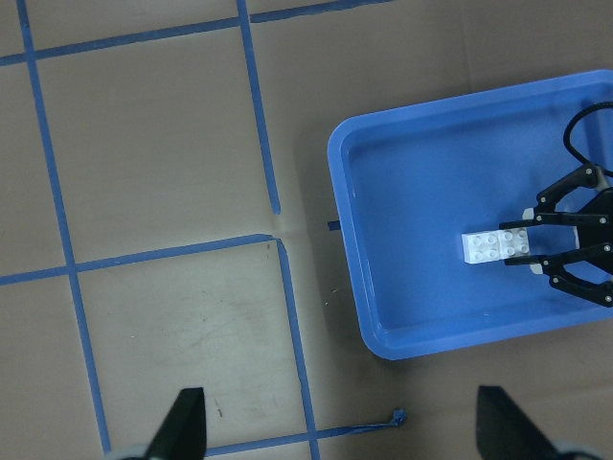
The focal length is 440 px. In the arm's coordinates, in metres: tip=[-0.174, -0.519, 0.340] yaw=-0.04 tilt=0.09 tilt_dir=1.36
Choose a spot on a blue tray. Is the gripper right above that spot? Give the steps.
Blue tray: pixel (428, 172)
Spot straight below the gripper: (317, 274)
Error right in the image ≈ 0.129 m
Error up in the image ≈ 0.113 m
Image right, in the arm's axes = (cos(yaw), sin(yaw)) = (cos(-0.04), sin(-0.04)) = (0.999, -0.040)
Image up, in the arm's axes = (-sin(yaw), cos(yaw)) = (0.040, 0.999)
Move = error right × image right + error up × image up = 0.129 × (0.999, -0.040) + 0.113 × (0.040, 0.999) = (0.133, 0.108) m
Goal = tip + move = (-0.174, -0.519) + (0.133, 0.108) = (-0.041, -0.411) m
Distance to move = √(0.133² + 0.108²) = 0.171 m
Lined up (within 0.02 m)? 0.171 ≥ 0.02, so no
